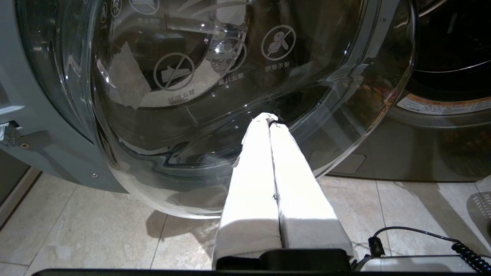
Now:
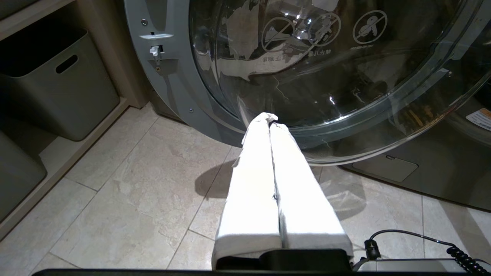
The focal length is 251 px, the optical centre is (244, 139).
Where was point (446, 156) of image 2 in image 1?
[388, 144]
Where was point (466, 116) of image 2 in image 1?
[397, 103]
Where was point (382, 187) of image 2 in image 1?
[338, 181]
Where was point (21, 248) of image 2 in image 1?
out of view
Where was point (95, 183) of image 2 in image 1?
[25, 257]
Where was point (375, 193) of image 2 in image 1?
[333, 189]
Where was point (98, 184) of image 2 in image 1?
[28, 256]
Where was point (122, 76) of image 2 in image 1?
hidden
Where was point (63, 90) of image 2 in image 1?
out of view
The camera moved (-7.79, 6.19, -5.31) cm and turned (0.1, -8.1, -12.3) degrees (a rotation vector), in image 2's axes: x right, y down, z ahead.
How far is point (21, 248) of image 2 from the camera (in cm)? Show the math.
Same point in image 1: out of view, so can't triangulate
Depth ≈ 77.5 cm
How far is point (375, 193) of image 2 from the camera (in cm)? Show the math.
Same point in image 1: (333, 189)
Lens distortion: small
With the camera's turn undone = (333, 189) rotated by (-0.1, 8.1, 12.3) degrees = (361, 215)
Disparity in y = 215 − 193 = 22 px
Pixels from centre = 215 − 139 = 76 px
Depth = (focal length × move down − pixels from centre × move ahead) ÷ disparity = (251 × 6.19 − 76 × (-5.31)) ÷ 22 = (1553.69 − (-403.56)) ÷ 22 = 1957.25 ÷ 22 = 89.0 cm
